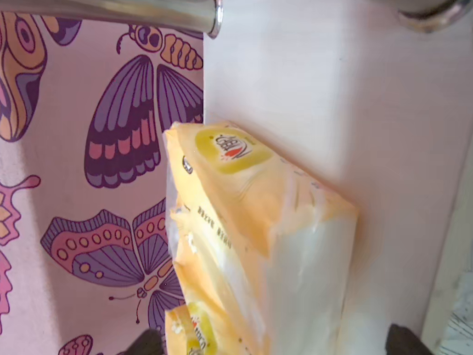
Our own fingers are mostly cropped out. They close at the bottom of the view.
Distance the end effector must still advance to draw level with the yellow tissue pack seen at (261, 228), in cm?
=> 1.7 centimeters in the pointing direction.
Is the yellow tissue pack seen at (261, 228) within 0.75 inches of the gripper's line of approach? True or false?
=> False
